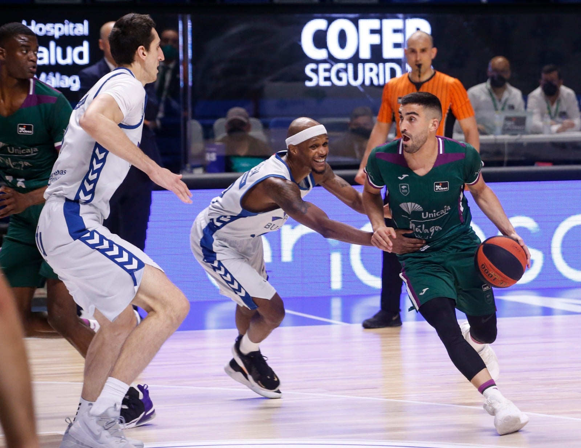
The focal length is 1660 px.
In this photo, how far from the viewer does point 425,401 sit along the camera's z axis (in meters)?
8.78

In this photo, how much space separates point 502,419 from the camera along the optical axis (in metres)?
7.37

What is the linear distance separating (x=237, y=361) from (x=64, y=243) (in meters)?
2.62

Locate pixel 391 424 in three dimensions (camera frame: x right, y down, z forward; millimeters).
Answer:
(480, 950, 7875)

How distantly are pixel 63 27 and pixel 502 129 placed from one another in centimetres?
484

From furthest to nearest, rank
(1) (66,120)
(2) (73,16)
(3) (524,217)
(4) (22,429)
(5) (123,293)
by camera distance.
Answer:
(2) (73,16), (3) (524,217), (1) (66,120), (5) (123,293), (4) (22,429)

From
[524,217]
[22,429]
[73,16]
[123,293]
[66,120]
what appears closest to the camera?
[22,429]

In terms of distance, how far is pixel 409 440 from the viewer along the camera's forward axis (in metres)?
7.33

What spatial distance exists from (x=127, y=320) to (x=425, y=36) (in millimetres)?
5475

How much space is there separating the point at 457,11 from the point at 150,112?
7304 mm

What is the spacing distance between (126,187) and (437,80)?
97.1 inches

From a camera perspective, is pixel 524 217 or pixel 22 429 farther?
pixel 524 217

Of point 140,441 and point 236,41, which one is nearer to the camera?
point 140,441

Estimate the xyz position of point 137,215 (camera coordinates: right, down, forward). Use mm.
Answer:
(-1168, -64, 12703)

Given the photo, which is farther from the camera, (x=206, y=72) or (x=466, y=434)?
(x=206, y=72)

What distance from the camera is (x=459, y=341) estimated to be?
7836 mm

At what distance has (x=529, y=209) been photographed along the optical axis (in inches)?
601

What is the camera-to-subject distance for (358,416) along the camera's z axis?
8.21 meters

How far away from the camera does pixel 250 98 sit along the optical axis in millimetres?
18344

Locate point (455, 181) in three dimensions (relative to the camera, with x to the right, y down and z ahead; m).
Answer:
(0.86, -0.22, 8.66)

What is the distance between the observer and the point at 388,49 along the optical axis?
730 inches

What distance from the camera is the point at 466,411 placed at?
27.5 ft

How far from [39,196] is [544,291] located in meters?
7.91
